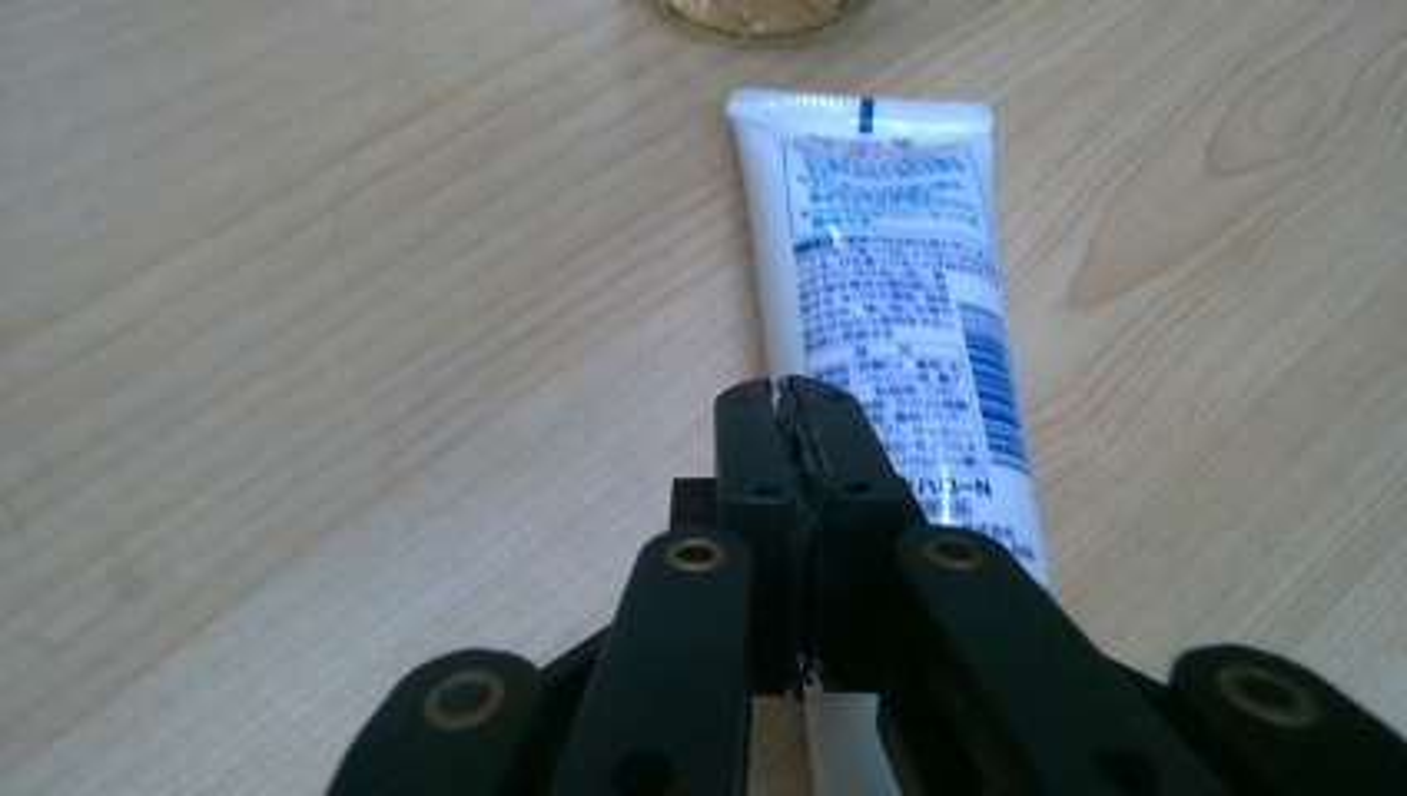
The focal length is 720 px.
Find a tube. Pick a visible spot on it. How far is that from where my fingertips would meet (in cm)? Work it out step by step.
Where the fingertips would meet: pixel (769, 439), depth ≈ 11.2 cm
Tube: pixel (867, 167), depth ≈ 15.4 cm
Ahead = object depth − fingertip depth = 15.4 − 11.2 = 4.2 cm
Right of the fingertips ≈ 2.5 cm
Down from the fingertips ≈ -5.6 cm
Total distance = √(ahead² + right² + down²) = √(4.2² + 2.5² + (-5.6)²) = 7.4 cm
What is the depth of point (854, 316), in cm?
12.4
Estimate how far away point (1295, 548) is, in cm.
14.2
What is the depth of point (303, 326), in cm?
15.0
